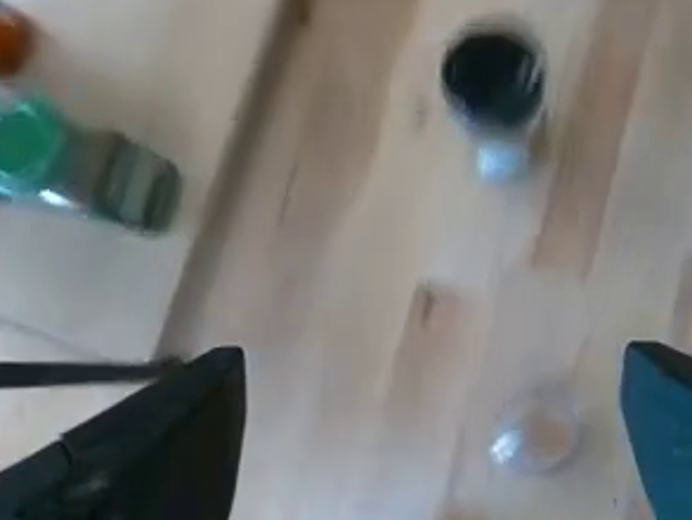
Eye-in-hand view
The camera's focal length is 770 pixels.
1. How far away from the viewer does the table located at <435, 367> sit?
I'd estimate 41.3 centimetres.
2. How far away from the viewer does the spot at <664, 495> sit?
I'd estimate 9.4 centimetres.
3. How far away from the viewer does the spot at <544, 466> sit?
I'd estimate 38.9 centimetres.
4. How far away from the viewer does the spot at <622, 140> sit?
I'd estimate 40.6 centimetres.
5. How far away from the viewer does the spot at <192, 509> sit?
I'd estimate 8.4 centimetres.
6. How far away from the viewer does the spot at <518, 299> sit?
I'd estimate 40.7 centimetres.
